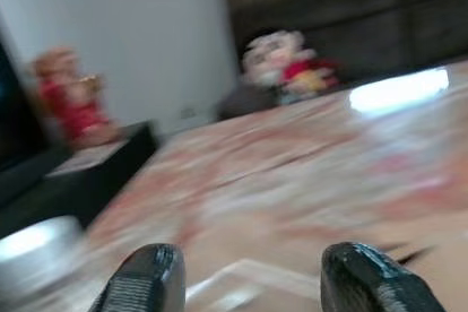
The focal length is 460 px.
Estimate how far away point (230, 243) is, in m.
0.443
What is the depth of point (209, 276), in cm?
39.4
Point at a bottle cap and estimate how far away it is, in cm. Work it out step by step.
Position in the image: (25, 253)
Endpoints: (16, 231), (45, 289)
Apparent size = √((45 − 16)² + (289 − 231)²) = 65 px
Physical size ≈ 2.4 cm
Distance from the camera = focal length × physical size / apparent size = 460 × 2.4 / 65 = 17.0 cm
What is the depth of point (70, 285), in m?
0.177
